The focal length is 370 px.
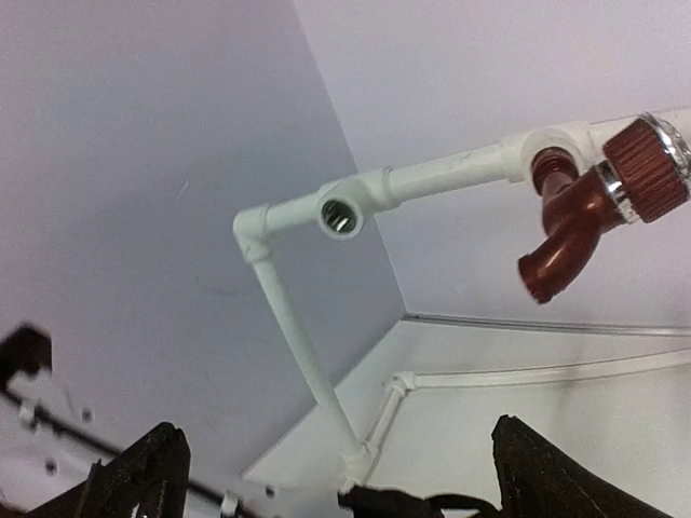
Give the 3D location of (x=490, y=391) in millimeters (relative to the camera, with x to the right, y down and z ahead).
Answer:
(246, 212, 540)

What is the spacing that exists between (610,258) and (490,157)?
0.478m

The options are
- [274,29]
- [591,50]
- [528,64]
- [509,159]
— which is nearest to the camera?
[509,159]

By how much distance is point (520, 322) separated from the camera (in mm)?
685

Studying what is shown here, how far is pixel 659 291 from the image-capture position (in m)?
0.467

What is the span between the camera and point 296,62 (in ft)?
2.322

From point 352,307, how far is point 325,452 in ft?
1.013

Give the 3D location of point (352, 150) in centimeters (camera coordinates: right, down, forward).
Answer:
(3.1, -23.0, 76.2)

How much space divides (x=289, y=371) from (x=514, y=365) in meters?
0.399

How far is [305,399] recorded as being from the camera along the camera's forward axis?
670mm

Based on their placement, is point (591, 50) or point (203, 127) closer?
point (591, 50)

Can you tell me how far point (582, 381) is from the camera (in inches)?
18.10

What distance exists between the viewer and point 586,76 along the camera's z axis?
411mm

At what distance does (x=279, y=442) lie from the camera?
61.8 centimetres

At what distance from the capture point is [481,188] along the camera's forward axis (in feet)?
2.035

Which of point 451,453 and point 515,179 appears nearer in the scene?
point 515,179

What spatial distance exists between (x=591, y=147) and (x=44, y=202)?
57.8cm

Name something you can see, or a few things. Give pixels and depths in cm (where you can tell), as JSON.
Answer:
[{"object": "empty silvery socket", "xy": [340, 217], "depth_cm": 27.3}, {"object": "reddish-brown faucet", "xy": [587, 204]}]
